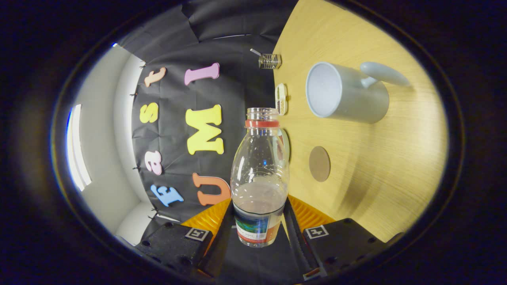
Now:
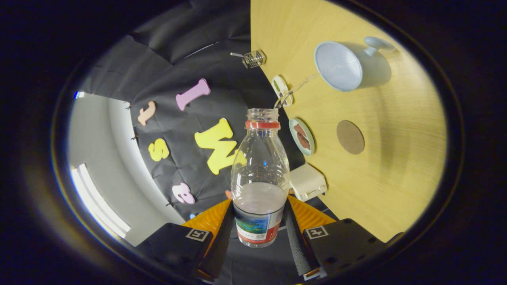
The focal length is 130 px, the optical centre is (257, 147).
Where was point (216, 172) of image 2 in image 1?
[192, 152]
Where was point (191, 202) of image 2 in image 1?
[158, 172]
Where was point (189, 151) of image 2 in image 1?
[176, 124]
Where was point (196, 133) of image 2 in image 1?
[189, 110]
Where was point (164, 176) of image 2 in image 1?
[143, 139]
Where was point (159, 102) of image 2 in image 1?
[169, 71]
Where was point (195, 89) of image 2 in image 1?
[206, 70]
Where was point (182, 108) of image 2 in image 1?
[186, 83]
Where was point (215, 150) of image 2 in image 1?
[199, 131]
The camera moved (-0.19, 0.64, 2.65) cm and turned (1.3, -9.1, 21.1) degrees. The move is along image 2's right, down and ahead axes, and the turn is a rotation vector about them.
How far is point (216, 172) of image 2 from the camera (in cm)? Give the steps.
Same point in image 1: (192, 152)
Lens distortion: too large to triangulate
Depth by eye ≈ 94.1 cm
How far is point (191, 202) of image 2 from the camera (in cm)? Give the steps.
Same point in image 1: (158, 172)
Lens distortion: too large to triangulate
Depth by eye ≈ 99.1 cm
